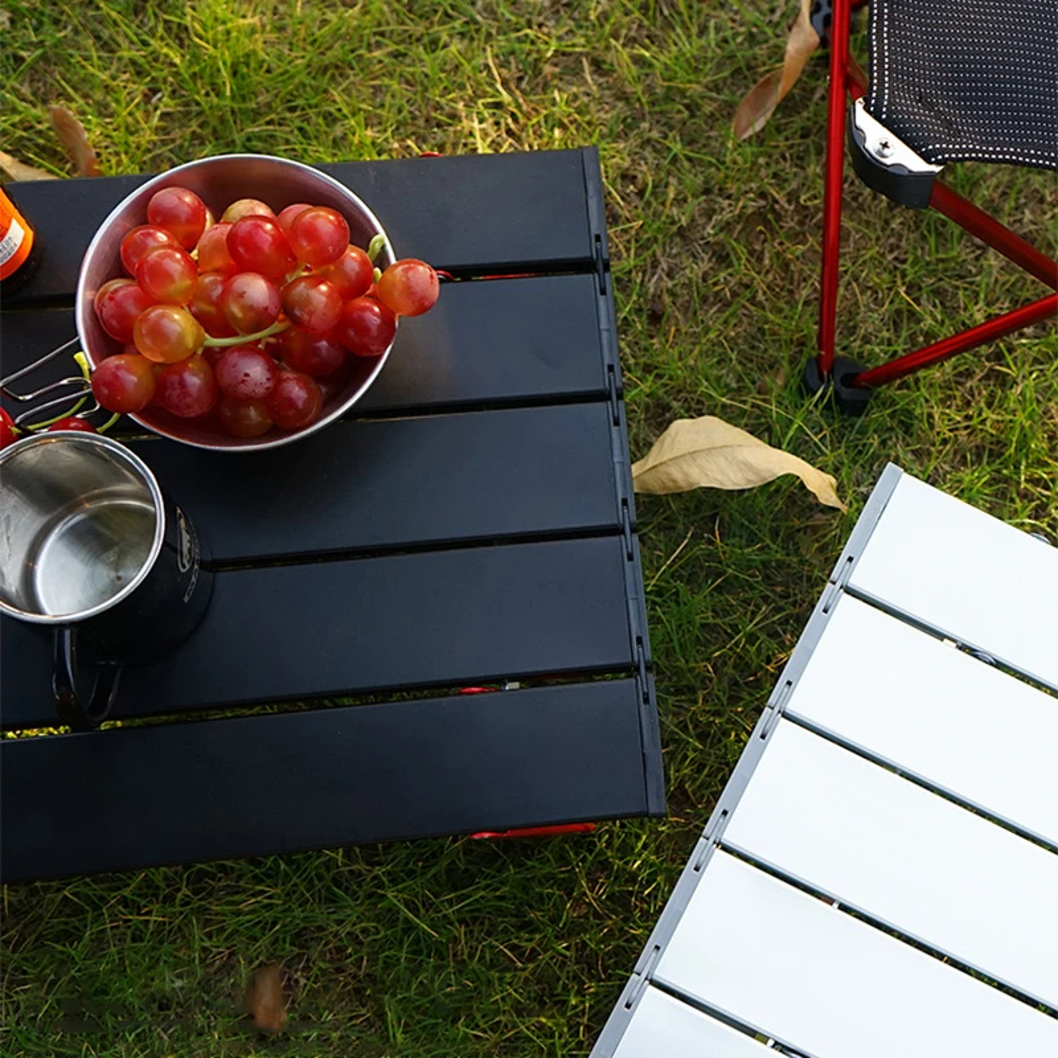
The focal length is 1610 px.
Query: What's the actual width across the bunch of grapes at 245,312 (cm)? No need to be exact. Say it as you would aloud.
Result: Ten centimetres
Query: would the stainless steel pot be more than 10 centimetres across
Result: Yes
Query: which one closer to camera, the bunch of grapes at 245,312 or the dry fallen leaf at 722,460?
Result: The bunch of grapes
